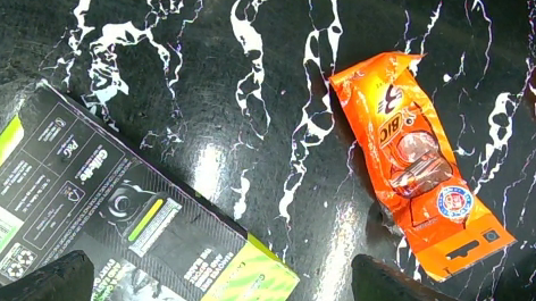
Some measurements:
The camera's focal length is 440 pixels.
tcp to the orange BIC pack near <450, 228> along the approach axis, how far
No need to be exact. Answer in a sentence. In the pointing direction, the distance still to close between the jaws and the orange BIC pack near <450, 228> is 0.11m.
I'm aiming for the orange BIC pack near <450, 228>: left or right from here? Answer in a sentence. Measured against the claw, the orange BIC pack near <450, 228> lies right.
